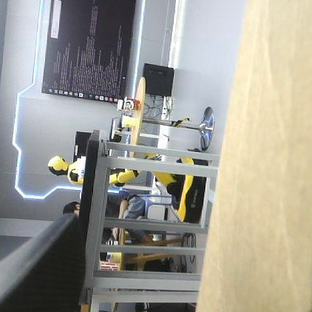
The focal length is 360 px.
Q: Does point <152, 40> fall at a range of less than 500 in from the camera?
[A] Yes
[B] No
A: [A] Yes
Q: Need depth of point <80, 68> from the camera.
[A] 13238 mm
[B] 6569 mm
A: [B] 6569 mm
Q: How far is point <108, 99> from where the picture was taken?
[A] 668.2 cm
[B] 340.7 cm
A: [A] 668.2 cm
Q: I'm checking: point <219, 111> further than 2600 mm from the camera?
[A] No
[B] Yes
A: [B] Yes
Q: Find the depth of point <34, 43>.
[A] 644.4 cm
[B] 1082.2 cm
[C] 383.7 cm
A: [A] 644.4 cm
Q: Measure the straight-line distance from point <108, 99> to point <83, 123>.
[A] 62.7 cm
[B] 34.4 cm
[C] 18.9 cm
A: [A] 62.7 cm
